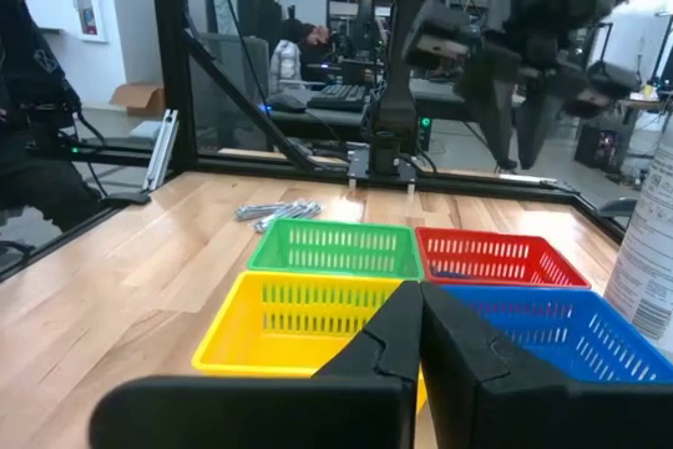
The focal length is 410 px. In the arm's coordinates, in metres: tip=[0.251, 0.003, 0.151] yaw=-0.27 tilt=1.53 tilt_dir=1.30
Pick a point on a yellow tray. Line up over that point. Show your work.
Yellow tray: at (292, 317)
Going straight down, the gripper lands: below the image
Error right in the image ~ -0.078 m
Error up in the image ~ 0.192 m
Image right, in the arm's axes = (cos(yaw), sin(yaw)) = (cos(-0.27), sin(-0.27)) = (0.964, -0.267)
Image up, in the arm's axes = (-sin(yaw), cos(yaw)) = (0.267, 0.964)
Move = error right * image right + error up * image up = -0.078 * (0.964, -0.267) + 0.192 * (0.267, 0.964) = (-0.024, 0.206) m
New position = tip + move = (0.251, 0.003) + (-0.024, 0.206) = (0.227, 0.209) m
Distance to move = sqrt((-0.024)**2 + 0.206**2) = 0.207 m
Lined up already (within 0.02 m)? 0.207 >= 0.02, so no
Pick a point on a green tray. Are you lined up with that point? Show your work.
Green tray: at (317, 247)
Going straight down, the gripper lands: below the image
Error right in the image ~ -0.076 m
Error up in the image ~ 0.307 m
Image right, in the arm's axes = (cos(yaw), sin(yaw)) = (cos(-0.27), sin(-0.27)) = (0.964, -0.267)
Image up, in the arm's axes = (-sin(yaw), cos(yaw)) = (0.267, 0.964)
Move = error right * image right + error up * image up = -0.076 * (0.964, -0.267) + 0.307 * (0.267, 0.964) = (0.009, 0.316) m
New position = tip + move = (0.251, 0.003) + (0.009, 0.316) = (0.260, 0.319) m
Distance to move = sqrt(0.009**2 + 0.316**2) = 0.316 m
Lined up (within 0.02 m)? 0.316 >= 0.02, so no
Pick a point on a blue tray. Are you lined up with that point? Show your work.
Blue tray: at (560, 322)
Going straight down, the gripper lands: below the image
Error right in the image ~ 0.156 m
Error up in the image ~ 0.204 m
Image right, in the arm's axes = (cos(yaw), sin(yaw)) = (cos(-0.27), sin(-0.27)) = (0.964, -0.267)
Image up, in the arm's axes = (-sin(yaw), cos(yaw)) = (0.267, 0.964)
Move = error right * image right + error up * image up = 0.156 * (0.964, -0.267) + 0.204 * (0.267, 0.964) = (0.205, 0.155) m
New position = tip + move = (0.251, 0.003) + (0.205, 0.155) = (0.456, 0.158) m
Distance to move = sqrt(0.205**2 + 0.155**2) = 0.257 m
Lined up (within 0.02 m)? 0.257 >= 0.02, so no
